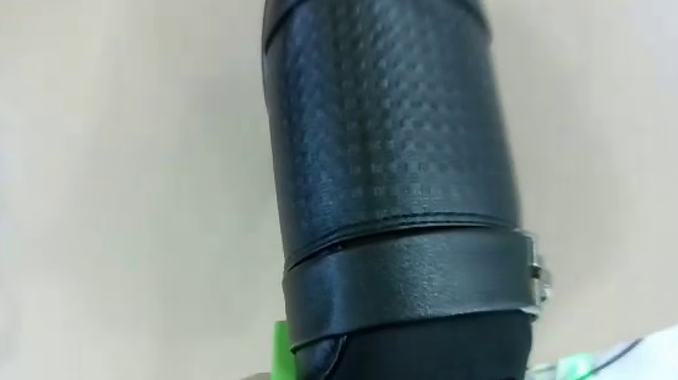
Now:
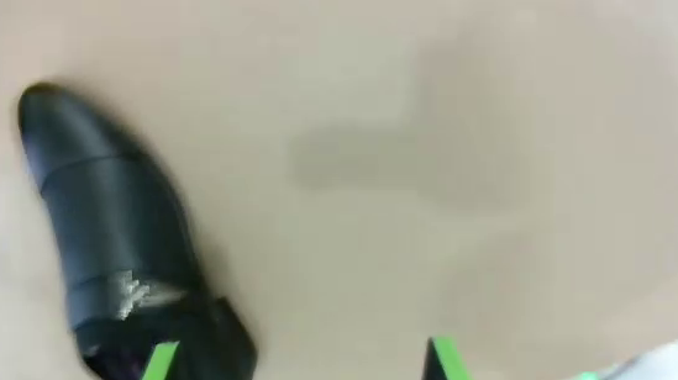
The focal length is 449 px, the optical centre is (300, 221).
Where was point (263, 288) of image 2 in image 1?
hidden
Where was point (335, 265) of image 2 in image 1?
hidden
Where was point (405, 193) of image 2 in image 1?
[521, 144]
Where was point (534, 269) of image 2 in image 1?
[606, 235]
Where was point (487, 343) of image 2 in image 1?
[552, 306]
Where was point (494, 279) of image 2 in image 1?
[574, 241]
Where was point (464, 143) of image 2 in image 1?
[578, 107]
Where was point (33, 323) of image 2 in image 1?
[23, 266]
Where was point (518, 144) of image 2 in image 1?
[617, 117]
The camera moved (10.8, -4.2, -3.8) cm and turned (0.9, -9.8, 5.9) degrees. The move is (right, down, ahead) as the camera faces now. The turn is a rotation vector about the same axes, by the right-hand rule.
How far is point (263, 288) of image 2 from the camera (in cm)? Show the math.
Match in image 1: hidden, so can't triangulate
Depth ≈ 31.7 cm
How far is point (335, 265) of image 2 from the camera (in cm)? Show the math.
Match in image 1: hidden, so can't triangulate
Depth ≈ 29.6 cm
